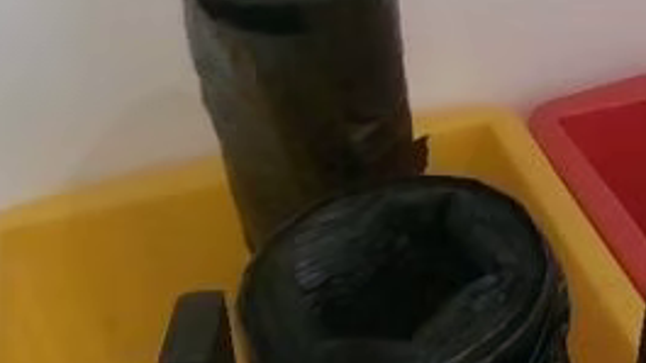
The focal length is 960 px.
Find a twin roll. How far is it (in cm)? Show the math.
Location: (291, 40)
Opposite edges: (200, 89), (403, 62)
Size in pixels = sqrt((403 - 200)^2 + (89 - 62)^2) = 205 px
Actual size ≈ 4.5 cm
Distance = focal length * actual size / size in pixels = 960 * 4.5 / 205 = 21.1 cm
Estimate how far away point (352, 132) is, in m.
0.21
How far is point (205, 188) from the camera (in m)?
0.31
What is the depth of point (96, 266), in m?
0.31
